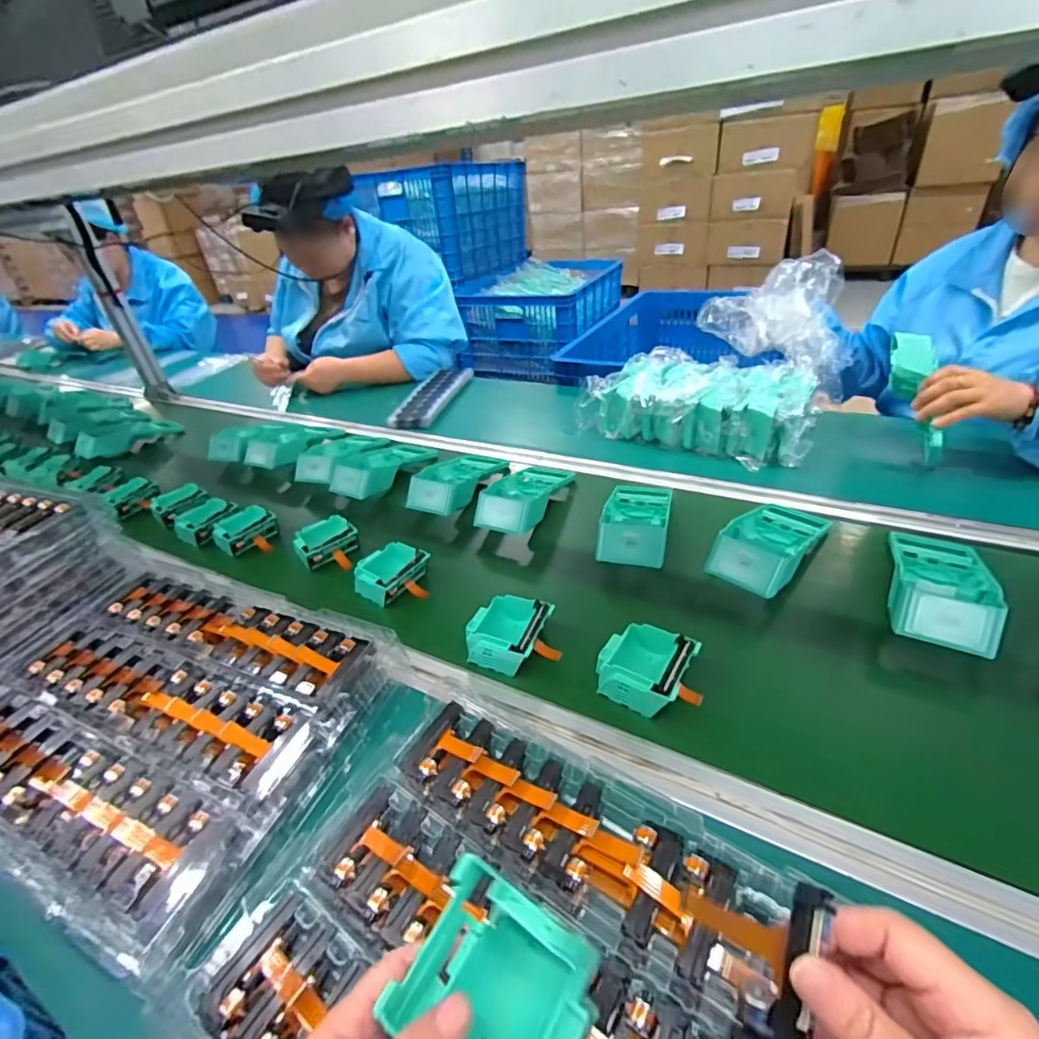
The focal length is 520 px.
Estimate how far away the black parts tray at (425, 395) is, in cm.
112.3
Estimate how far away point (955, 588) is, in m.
0.526
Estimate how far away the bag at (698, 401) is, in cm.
90.8
